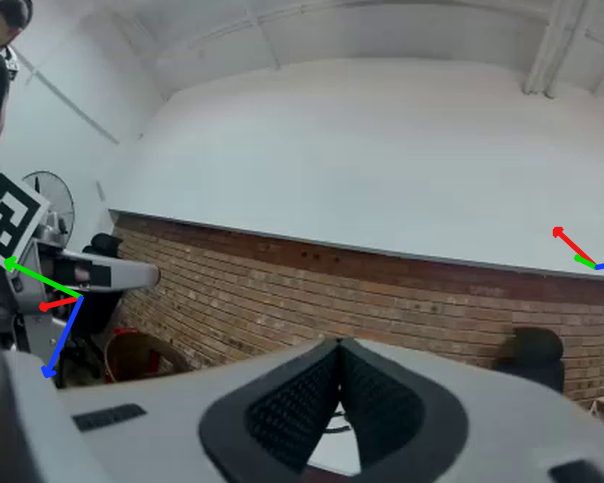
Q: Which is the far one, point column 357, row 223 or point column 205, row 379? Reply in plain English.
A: For point column 357, row 223 versus point column 205, row 379, the deeper object is point column 357, row 223.
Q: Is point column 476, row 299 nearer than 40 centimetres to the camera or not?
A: no
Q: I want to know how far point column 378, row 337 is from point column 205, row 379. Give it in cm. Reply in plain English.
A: Point column 378, row 337 and point column 205, row 379 are 105.5 centimetres apart.
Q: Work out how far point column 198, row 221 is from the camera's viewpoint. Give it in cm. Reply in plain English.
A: The depth of point column 198, row 221 is 143.9 centimetres.
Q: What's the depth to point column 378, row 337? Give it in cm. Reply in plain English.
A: The distance between the lens and point column 378, row 337 is 96.3 centimetres.
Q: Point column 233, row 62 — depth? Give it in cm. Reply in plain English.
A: The estimated depth of point column 233, row 62 from the camera is 190.9 centimetres.
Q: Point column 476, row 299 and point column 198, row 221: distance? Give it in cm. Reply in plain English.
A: From point column 476, row 299 to point column 198, row 221 it is 168.0 centimetres.
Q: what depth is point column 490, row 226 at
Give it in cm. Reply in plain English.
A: Point column 490, row 226 appears at a camera distance of 79.1 centimetres.
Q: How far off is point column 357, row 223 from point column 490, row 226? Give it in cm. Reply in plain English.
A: The segment joining point column 490, row 226 and point column 357, row 223 has a length of 64.5 centimetres.
